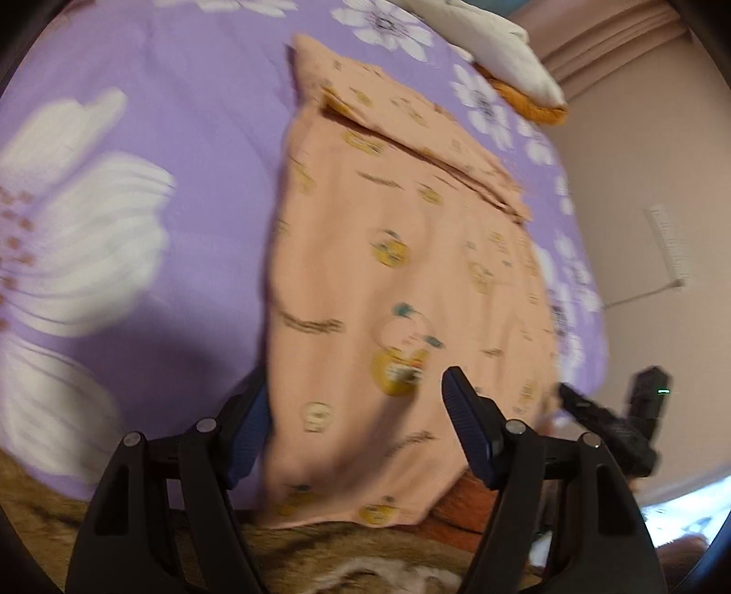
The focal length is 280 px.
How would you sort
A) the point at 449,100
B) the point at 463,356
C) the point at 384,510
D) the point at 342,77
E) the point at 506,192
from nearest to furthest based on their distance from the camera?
the point at 384,510 → the point at 463,356 → the point at 342,77 → the point at 506,192 → the point at 449,100

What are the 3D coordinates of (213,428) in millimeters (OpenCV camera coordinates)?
(-46, 39, 69)

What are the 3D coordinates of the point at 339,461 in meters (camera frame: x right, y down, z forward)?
(-0.012, 0.073, 0.110)

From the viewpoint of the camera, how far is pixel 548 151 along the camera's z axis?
706 mm

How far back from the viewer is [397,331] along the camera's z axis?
0.14 m

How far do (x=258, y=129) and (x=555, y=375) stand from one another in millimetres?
376

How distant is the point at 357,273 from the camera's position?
0.14 metres

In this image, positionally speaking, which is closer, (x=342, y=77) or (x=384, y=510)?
(x=384, y=510)

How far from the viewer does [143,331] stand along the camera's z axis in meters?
0.08

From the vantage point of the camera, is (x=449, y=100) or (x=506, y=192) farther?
(x=449, y=100)

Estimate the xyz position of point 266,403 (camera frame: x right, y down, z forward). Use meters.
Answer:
(-0.037, 0.039, 0.095)

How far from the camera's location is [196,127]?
0.12 metres

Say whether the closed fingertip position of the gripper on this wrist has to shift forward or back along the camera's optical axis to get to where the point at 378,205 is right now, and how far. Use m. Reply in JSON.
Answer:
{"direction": "forward", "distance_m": 0.041}

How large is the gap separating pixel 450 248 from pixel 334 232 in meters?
0.10

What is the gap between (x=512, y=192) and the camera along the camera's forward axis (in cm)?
39.4

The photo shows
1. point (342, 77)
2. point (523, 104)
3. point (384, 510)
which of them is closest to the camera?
point (384, 510)

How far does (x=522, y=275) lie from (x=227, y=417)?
31.1 centimetres

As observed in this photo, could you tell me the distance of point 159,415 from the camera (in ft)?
0.24

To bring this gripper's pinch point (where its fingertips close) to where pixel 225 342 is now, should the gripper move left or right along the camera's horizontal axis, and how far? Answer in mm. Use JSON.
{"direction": "left", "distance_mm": 55}

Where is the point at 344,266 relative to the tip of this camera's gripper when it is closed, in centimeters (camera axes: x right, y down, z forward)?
(-1.0, -5.1, 0.7)

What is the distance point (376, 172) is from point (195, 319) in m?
0.15

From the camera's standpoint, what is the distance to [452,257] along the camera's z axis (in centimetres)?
19.9

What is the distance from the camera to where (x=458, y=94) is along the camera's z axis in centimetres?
44.2

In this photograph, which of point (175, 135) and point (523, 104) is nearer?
point (175, 135)

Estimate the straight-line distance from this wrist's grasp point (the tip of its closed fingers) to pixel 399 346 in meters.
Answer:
0.02

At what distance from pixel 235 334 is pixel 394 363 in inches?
2.96
